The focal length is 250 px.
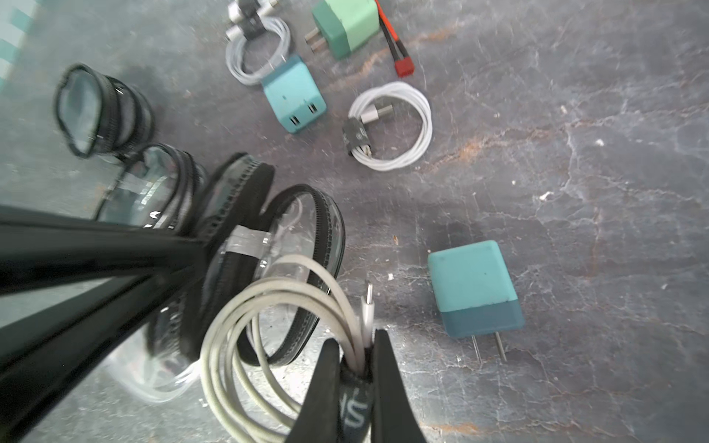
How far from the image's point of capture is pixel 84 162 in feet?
0.97

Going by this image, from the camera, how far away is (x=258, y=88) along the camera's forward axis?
248mm

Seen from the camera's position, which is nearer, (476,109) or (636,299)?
(636,299)

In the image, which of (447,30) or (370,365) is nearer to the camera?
(370,365)

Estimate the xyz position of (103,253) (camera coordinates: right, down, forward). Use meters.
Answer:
(-0.072, 0.011, 0.073)

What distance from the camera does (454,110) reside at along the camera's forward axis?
192mm

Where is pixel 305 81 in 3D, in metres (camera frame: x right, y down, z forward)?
(-0.035, -0.101, 0.202)

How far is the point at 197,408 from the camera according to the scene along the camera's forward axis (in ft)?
0.65

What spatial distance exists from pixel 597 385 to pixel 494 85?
0.621ft

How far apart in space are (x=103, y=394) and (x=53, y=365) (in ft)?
0.77

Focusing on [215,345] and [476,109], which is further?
[476,109]

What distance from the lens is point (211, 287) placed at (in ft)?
0.36

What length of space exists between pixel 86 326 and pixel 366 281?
0.14 meters

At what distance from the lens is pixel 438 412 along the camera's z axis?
156 mm

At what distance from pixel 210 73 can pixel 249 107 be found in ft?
0.24

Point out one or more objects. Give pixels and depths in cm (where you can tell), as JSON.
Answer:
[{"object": "teal plug adapter", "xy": [474, 288], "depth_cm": 14.1}, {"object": "grey-white cable coil", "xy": [283, 286]}]

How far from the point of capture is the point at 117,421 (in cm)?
21.3

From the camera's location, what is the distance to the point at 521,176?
17.0cm
